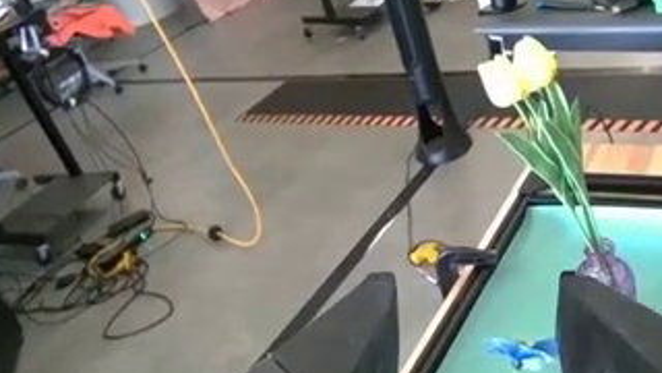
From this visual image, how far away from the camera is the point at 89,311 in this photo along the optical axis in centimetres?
280.0

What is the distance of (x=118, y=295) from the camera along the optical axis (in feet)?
9.30

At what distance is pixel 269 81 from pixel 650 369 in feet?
14.46

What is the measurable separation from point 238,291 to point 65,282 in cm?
93.3

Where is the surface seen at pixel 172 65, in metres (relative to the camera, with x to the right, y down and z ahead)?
(-1.196, -0.932, 5.358)

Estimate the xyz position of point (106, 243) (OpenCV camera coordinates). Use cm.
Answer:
(-100.7, 26.0, 320.8)

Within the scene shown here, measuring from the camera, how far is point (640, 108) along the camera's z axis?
106.16 inches

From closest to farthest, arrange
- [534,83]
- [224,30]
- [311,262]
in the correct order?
[534,83], [311,262], [224,30]

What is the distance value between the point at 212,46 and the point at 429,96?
3098 mm

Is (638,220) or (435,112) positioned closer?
(638,220)

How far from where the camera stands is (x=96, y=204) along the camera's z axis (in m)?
3.64

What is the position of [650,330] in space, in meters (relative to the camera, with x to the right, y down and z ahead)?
(0.040, 0.018, 0.079)

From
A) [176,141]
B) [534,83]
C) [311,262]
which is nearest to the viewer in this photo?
[534,83]

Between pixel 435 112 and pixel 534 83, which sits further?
pixel 435 112

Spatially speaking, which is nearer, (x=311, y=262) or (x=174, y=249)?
(x=311, y=262)

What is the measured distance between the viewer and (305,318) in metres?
2.31

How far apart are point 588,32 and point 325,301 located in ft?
4.97

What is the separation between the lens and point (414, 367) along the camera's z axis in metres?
0.73

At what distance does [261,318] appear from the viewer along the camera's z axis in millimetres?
2396

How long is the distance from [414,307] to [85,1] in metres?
4.66

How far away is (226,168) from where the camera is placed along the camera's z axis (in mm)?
3528

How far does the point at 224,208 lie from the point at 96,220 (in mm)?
724

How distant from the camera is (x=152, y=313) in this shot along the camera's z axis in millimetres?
2654
